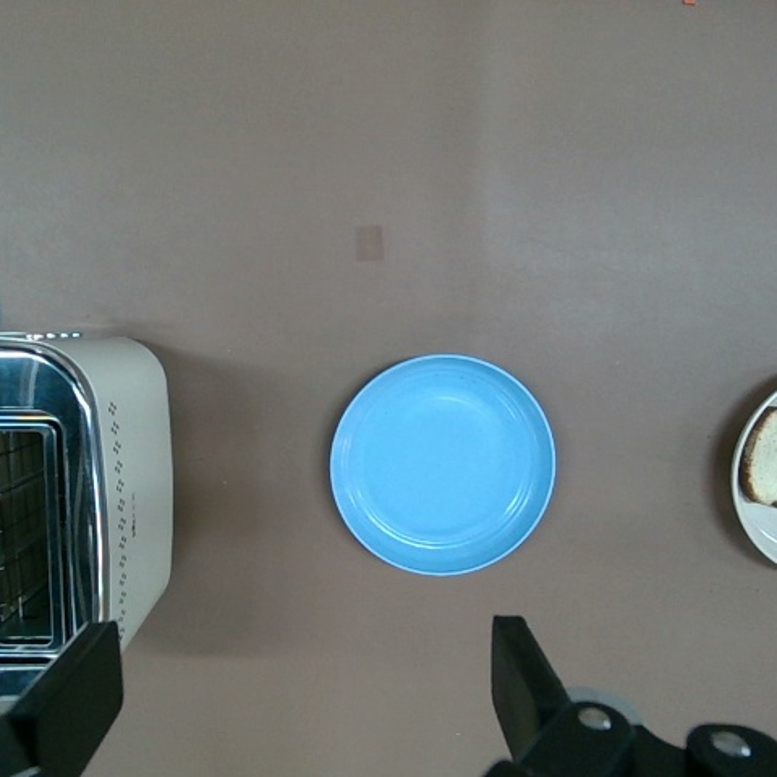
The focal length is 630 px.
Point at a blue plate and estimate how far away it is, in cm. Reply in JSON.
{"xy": [444, 460], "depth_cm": 56.8}
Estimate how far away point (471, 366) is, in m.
0.549
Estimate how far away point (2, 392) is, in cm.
37.6
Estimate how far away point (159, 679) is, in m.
0.593
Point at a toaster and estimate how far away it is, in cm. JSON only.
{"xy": [55, 420], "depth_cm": 38.1}
